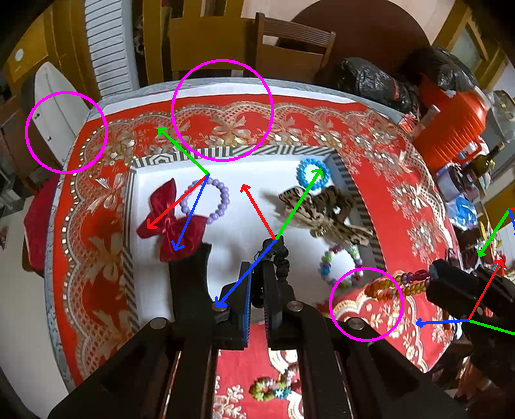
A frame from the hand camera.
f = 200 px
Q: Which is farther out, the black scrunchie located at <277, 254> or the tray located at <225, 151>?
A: tray
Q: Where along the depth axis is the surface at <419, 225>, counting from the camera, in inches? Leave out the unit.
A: 13.3
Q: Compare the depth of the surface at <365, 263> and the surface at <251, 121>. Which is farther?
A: surface at <251, 121>
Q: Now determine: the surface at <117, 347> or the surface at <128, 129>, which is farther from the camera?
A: surface at <128, 129>
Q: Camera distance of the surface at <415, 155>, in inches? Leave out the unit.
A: 15.4
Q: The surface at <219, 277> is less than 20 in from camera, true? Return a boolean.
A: true
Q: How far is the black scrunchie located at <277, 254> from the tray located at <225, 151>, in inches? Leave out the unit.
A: 7.6
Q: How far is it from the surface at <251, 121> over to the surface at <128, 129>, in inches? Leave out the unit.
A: 9.7
